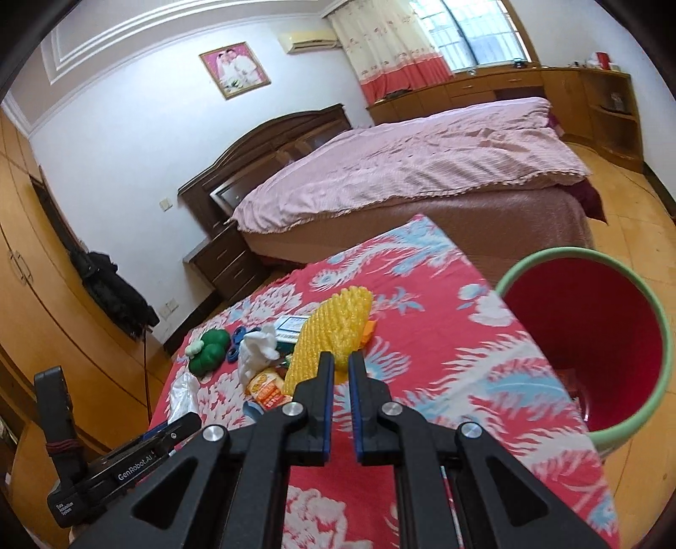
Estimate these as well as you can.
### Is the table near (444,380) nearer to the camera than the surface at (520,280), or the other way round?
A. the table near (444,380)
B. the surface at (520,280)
A.

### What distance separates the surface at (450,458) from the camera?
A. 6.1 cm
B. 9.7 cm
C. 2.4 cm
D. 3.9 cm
A.

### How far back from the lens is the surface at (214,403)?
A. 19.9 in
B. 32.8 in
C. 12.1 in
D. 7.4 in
C.

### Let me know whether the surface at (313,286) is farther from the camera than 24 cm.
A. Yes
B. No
A.

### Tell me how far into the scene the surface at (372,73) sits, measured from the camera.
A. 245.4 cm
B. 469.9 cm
A.

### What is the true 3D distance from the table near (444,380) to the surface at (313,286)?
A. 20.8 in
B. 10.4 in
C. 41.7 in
B.

